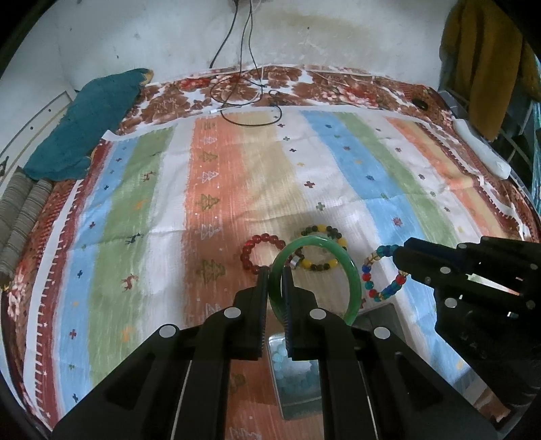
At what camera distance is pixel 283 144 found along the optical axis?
1.514 ft

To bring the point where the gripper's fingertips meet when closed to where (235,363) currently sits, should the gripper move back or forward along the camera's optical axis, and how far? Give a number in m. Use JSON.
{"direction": "forward", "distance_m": 0.068}

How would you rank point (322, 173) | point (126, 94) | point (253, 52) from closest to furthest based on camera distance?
point (322, 173)
point (126, 94)
point (253, 52)

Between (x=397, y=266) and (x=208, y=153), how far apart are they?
424mm

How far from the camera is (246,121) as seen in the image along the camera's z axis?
1.719 ft

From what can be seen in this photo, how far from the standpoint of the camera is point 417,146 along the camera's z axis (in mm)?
528

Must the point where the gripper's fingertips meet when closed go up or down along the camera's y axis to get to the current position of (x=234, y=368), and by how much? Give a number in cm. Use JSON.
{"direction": "down", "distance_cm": 13.3}

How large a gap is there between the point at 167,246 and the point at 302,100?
639 mm

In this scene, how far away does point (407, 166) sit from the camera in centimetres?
45.1

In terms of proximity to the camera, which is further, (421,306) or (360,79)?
(360,79)

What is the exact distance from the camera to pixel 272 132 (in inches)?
19.37

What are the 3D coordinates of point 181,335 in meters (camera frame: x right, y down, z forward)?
(-0.035, 0.043, 0.065)

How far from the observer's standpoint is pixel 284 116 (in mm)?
549

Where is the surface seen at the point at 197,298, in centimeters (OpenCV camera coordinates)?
(-9.9, 9.7, 24.5)

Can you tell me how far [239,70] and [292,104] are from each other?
340 millimetres

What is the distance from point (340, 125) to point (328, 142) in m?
0.132

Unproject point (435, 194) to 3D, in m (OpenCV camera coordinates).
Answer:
(0.395, -0.070, 0.394)

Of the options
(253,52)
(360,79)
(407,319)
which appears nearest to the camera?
(407,319)

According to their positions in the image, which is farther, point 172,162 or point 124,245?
point 172,162

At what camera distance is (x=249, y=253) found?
0.294 metres

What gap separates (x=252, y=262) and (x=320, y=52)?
0.961 metres

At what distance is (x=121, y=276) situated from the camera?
254 mm

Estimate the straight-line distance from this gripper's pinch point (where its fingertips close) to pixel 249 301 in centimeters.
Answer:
4.2

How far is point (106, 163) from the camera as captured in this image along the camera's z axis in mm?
427

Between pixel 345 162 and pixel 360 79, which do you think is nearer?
pixel 345 162

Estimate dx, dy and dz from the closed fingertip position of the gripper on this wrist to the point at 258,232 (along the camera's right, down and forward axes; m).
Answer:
(-0.024, -0.022, 0.188)

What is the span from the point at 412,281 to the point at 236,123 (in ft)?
1.773
